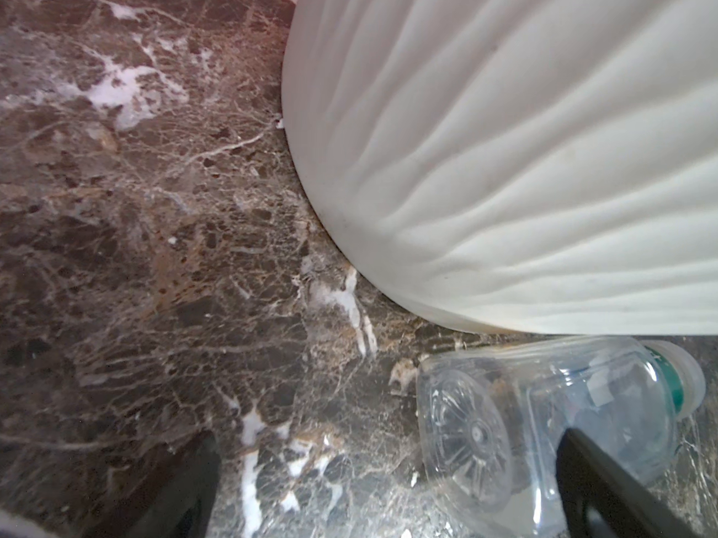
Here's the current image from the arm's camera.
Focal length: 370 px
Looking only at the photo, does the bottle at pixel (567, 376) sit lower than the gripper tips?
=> No.
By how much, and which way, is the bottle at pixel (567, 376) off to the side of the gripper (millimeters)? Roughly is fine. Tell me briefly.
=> For the bottle at pixel (567, 376): 70 millimetres to the right.
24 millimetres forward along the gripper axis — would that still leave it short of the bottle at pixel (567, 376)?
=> yes
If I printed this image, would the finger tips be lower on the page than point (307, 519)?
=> No.
